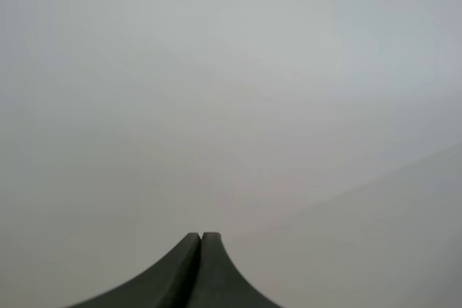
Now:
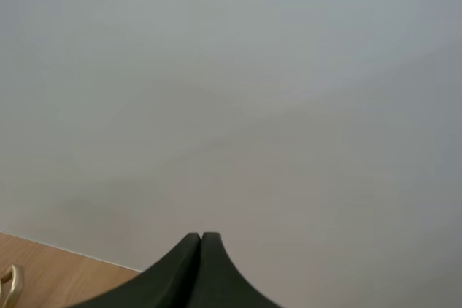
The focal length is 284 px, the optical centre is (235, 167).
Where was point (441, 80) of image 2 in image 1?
[329, 223]
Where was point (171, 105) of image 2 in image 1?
[115, 244]
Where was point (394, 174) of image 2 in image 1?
[309, 294]
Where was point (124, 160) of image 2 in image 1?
[65, 295]
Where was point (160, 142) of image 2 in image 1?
[103, 276]
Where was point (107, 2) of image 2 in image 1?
[63, 165]
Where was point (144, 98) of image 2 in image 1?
[90, 239]
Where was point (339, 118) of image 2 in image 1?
[258, 252]
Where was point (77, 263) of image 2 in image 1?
out of view
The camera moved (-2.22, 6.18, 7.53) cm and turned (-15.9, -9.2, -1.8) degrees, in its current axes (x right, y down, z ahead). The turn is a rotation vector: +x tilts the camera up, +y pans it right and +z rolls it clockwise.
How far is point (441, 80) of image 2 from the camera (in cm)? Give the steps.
Same point in image 1: (329, 223)
Lens distortion: small
Without the rotation = (329, 223) rotated by (15.9, 9.2, 1.8) degrees = (380, 148)
Shift in y = 148 − 80 = 68 px
Pixels from centre = 148 − 167 = -19 px
Depth = (focal length × move down − pixels from centre × move ahead) ÷ shift = (284 × 6.18 − (-19) × 7.53) ÷ 68 = (1755.12 − (-143.07)) ÷ 68 = 1898.19 ÷ 68 = 27.9 cm
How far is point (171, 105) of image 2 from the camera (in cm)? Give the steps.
Same point in image 1: (115, 244)
Lens distortion: small
Without the rotation = (115, 244) rotated by (15.9, 9.2, 1.8) degrees = (168, 159)
Shift in y = 159 − 105 = 54 px
Pixels from centre = 159 − 167 = -8 px
Depth = (focal length × move down − pixels from centre × move ahead) ÷ shift = (284 × 6.18 − (-8) × 7.53) ÷ 54 = (1755.12 − (-60.24)) ÷ 54 = 1815.36 ÷ 54 = 33.6 cm
